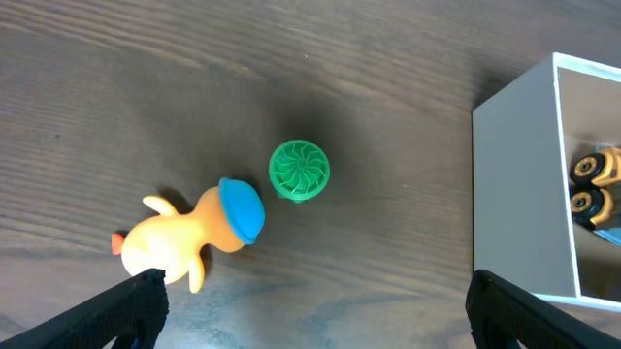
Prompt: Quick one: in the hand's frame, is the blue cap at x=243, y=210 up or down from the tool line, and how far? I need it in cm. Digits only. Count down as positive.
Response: 5.3

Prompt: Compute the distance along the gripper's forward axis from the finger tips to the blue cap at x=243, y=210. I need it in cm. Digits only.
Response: 12.5

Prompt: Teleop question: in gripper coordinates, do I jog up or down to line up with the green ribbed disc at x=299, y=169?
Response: down

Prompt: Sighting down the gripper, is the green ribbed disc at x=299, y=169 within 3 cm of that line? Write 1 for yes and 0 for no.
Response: 0

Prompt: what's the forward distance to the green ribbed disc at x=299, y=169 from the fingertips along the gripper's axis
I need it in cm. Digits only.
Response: 16.8

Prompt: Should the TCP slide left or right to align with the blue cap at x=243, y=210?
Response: left

